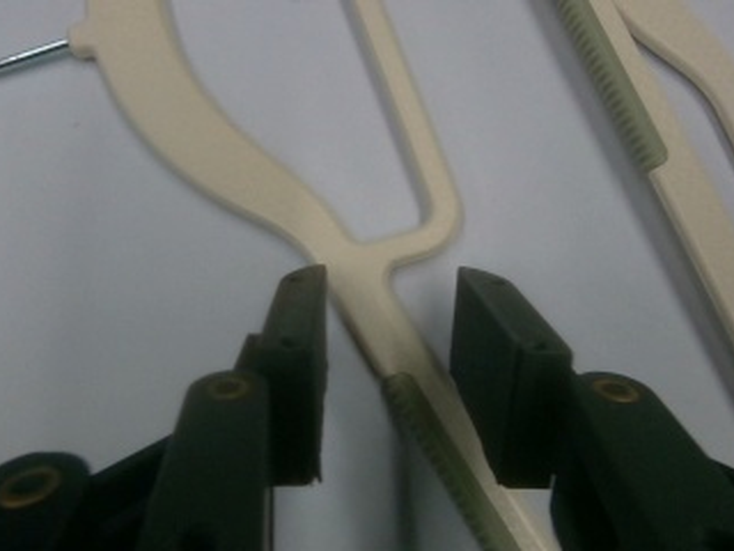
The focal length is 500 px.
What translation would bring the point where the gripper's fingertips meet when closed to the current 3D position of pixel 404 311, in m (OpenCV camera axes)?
(0.005, 0.002, 0.002)

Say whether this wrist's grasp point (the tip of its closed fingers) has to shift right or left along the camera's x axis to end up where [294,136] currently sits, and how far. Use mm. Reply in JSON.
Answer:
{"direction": "left", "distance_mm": 22}

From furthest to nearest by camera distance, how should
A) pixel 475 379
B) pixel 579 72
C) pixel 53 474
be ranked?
1. pixel 579 72
2. pixel 475 379
3. pixel 53 474

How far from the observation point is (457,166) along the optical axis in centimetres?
12.3

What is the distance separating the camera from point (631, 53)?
13.1cm

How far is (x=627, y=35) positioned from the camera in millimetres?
133

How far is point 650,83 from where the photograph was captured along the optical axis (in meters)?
0.130

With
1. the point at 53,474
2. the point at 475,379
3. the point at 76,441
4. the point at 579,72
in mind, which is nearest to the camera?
the point at 53,474

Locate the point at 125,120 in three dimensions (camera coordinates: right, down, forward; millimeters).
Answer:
(-60, -38, 120)

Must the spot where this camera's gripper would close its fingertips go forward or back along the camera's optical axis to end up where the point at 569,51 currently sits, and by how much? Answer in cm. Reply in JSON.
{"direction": "forward", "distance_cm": 1.9}

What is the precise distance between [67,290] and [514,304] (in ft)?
0.318

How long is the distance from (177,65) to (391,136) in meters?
0.057

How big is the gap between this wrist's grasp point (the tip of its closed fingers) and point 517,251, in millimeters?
34

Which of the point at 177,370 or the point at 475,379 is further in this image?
the point at 177,370

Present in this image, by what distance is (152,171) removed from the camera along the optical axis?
118mm

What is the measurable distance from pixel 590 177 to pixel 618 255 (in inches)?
0.80

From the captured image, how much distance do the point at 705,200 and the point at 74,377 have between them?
0.154m

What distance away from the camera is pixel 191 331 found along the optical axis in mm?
111

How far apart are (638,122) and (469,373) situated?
0.085m

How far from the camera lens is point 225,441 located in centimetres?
5.6

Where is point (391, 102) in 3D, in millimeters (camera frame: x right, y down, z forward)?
(6, -44, 126)

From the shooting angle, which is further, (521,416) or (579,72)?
(579,72)

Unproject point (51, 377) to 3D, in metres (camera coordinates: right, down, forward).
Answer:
(-0.070, 0.023, 0.107)

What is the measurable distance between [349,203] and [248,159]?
0.026 meters

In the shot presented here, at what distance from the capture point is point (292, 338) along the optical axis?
7.0 centimetres

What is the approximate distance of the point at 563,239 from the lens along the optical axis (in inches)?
4.75
